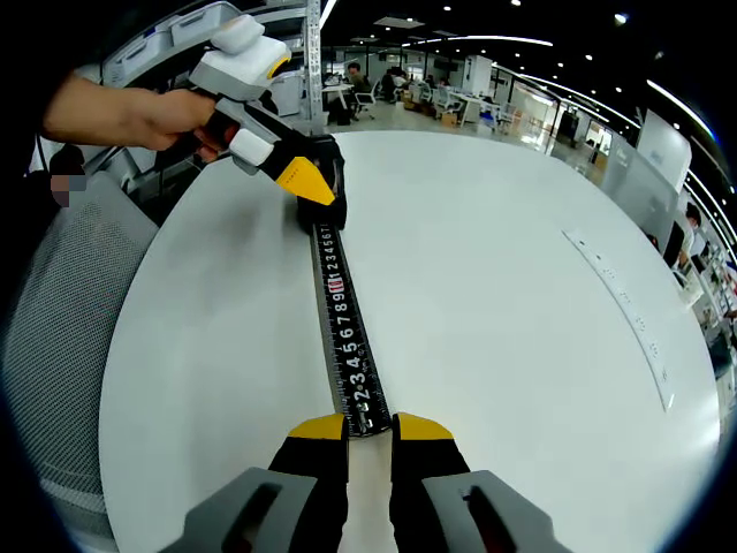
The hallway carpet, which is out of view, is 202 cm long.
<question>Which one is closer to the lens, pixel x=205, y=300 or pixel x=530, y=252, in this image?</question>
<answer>pixel x=205, y=300</answer>
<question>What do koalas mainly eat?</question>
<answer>Koalas mainly eat eucalyptus leaves.</answer>
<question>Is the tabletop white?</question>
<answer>Yes, the tabletop is white.</answer>
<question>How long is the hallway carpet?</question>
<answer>202 cm.</answer>
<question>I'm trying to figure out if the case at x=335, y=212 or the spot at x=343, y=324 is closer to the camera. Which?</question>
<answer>spot at x=343, y=324</answer>
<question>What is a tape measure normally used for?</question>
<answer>It is used for measuring lengths and distances.</answer>
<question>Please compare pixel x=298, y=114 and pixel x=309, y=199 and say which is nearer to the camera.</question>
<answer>pixel x=309, y=199</answer>
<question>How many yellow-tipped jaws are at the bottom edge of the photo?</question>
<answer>There are two yellow-tipped jaws at the bottom edge.</answer>
